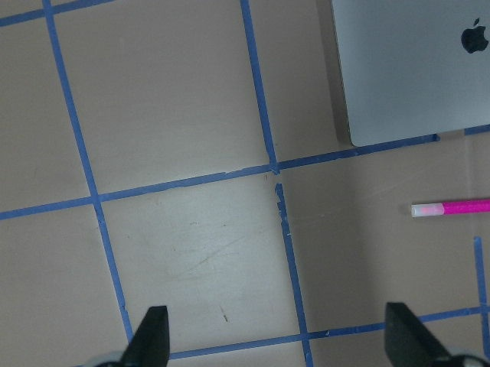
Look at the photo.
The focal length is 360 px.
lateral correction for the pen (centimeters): 26 to the right
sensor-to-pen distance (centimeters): 44
